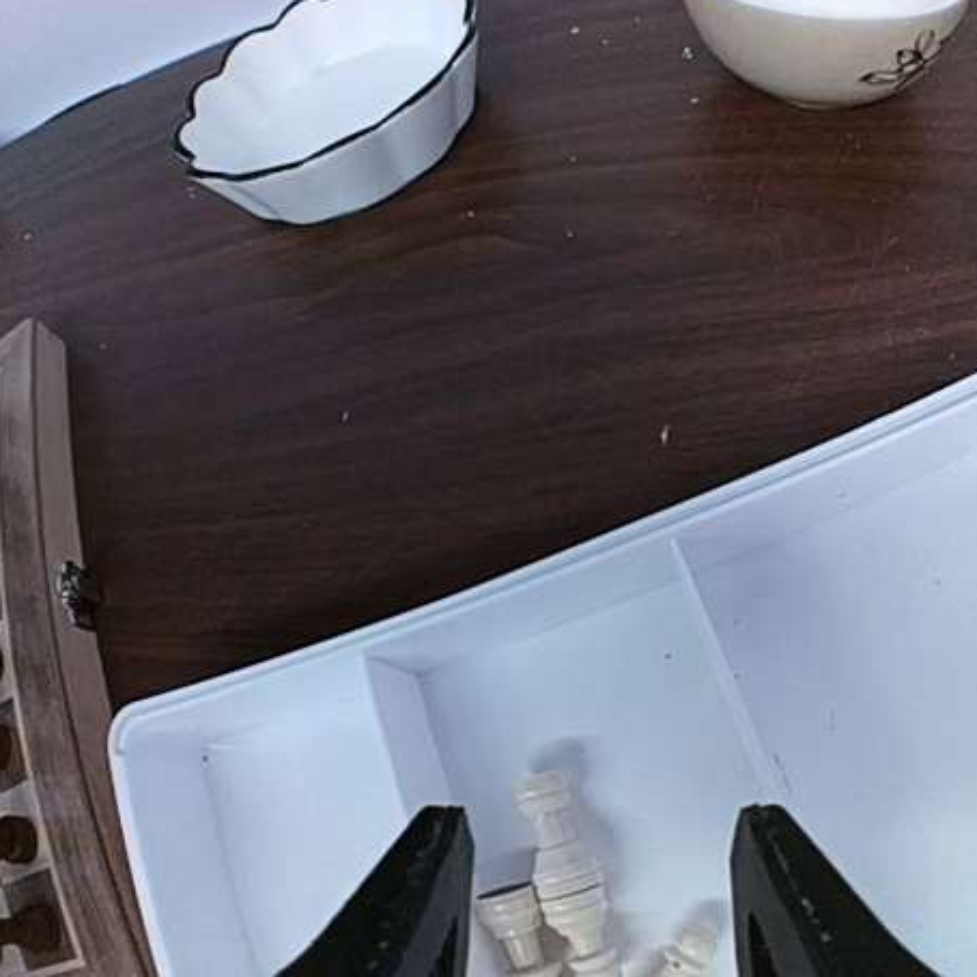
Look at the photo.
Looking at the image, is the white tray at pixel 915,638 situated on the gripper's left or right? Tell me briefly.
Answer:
Easy: right.
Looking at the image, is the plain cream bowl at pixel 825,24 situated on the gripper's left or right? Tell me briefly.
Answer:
Easy: right.
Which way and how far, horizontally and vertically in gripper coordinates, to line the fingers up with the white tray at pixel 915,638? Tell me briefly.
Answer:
It's 3.3 inches right and 1.1 inches down.
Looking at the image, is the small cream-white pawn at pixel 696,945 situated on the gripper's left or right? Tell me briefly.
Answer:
Easy: right.
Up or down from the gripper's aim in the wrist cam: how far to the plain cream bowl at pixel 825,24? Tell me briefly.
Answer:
Roughly 5.3 inches up.
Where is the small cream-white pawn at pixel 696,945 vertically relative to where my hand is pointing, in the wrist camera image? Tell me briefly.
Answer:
The small cream-white pawn at pixel 696,945 is 3.3 inches down.
